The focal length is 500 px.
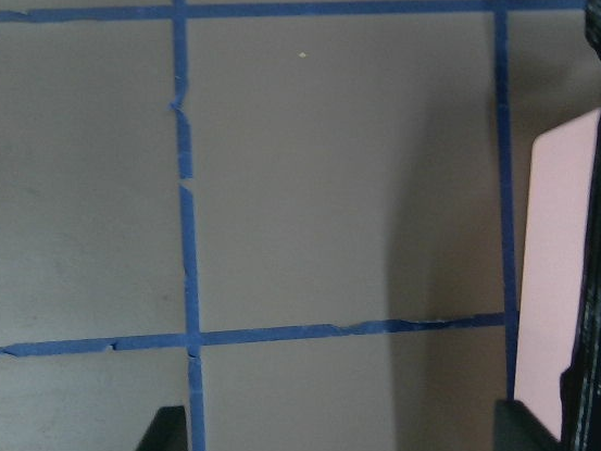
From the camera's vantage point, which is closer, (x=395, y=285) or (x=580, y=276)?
(x=580, y=276)

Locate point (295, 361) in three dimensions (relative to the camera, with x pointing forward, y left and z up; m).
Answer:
(0.368, 0.004, -0.100)

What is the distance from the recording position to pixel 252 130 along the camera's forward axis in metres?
0.361

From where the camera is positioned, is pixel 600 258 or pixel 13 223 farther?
pixel 13 223

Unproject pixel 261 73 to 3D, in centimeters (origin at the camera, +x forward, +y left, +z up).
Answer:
(36.0, 2.8, 10.8)

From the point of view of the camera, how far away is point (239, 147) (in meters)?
0.361

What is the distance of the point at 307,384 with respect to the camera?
0.369 metres

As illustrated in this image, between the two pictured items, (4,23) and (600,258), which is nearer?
(600,258)

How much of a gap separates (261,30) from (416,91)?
119 millimetres

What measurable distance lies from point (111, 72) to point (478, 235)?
0.287m

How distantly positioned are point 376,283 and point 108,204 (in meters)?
0.200

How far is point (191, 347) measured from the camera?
0.365 meters

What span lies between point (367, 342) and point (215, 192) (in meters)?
0.156

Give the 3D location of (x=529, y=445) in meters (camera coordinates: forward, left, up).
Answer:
(0.122, -0.056, -0.053)

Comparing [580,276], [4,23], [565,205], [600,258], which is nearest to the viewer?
[600,258]

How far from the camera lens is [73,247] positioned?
35.8 centimetres

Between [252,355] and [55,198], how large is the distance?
18.0cm

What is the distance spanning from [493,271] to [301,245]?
0.472 ft

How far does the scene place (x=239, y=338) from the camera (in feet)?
1.208

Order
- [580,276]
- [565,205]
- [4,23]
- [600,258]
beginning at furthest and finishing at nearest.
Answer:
[4,23] > [565,205] > [580,276] > [600,258]

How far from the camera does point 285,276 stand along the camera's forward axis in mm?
366

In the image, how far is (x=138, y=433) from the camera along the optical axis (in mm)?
365

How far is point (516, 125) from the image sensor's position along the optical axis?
0.370 m
